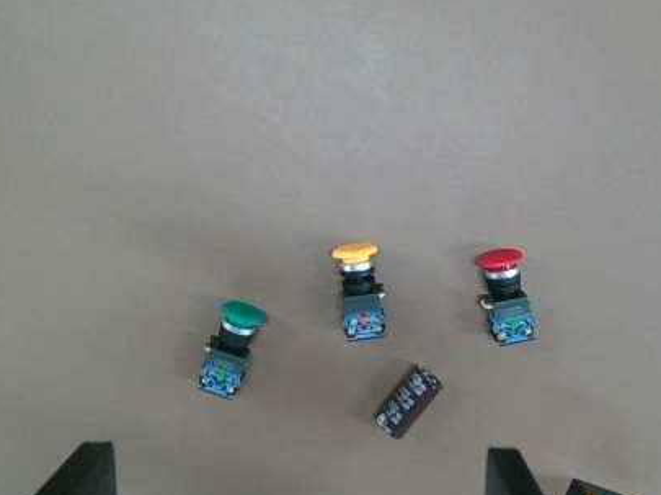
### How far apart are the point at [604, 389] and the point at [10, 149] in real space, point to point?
0.567 m

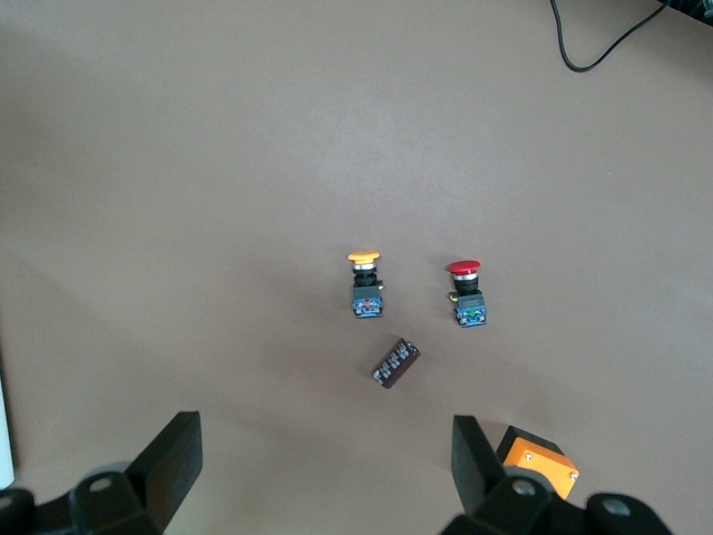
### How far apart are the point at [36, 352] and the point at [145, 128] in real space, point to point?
0.340 m

